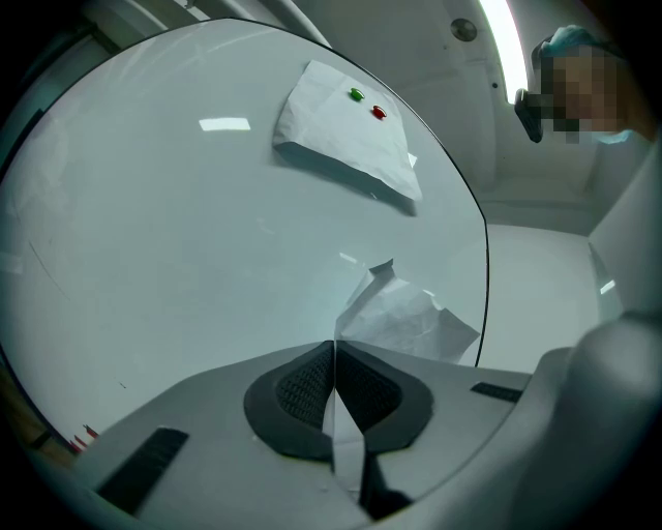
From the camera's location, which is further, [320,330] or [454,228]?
[454,228]

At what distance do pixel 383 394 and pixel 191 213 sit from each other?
15.7 centimetres

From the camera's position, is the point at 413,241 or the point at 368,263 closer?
the point at 368,263

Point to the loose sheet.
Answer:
[409, 321]

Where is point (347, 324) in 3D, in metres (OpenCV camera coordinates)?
(0.012, 0.048, 0.119)

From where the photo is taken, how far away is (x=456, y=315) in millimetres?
236

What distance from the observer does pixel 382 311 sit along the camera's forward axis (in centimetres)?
12.6

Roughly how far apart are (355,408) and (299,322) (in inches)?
2.74

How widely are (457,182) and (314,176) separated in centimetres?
46.6

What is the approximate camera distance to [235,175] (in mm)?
102

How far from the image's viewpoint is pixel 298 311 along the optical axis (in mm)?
113

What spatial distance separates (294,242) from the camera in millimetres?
119

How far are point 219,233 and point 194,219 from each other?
0.070 feet

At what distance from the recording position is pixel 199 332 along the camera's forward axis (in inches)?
3.10

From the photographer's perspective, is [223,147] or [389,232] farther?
[389,232]

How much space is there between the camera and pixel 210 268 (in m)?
0.09

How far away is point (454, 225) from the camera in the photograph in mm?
275

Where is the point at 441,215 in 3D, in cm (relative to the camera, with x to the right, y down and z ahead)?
(20.0, -8.9, 24.7)
